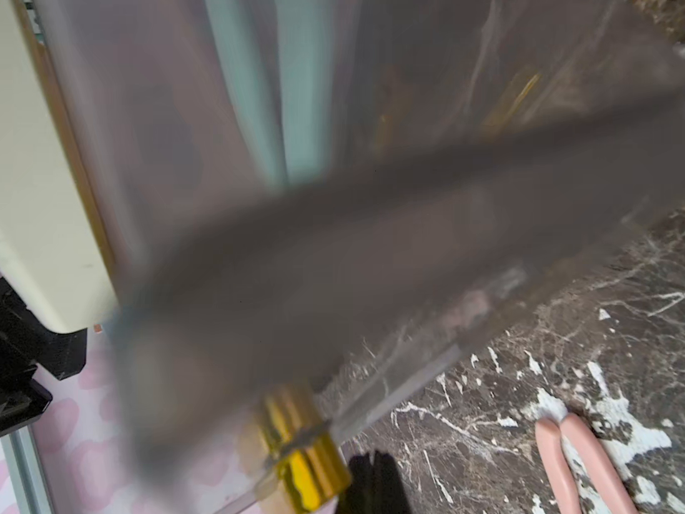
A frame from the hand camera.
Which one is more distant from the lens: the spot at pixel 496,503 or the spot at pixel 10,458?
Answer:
spot at pixel 10,458
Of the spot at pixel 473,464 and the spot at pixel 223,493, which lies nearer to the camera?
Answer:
spot at pixel 223,493
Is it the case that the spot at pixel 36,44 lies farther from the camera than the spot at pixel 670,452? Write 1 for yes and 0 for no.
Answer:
0
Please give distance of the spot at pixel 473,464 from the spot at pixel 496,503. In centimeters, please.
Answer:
3.5
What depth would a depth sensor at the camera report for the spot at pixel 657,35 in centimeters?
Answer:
17.9
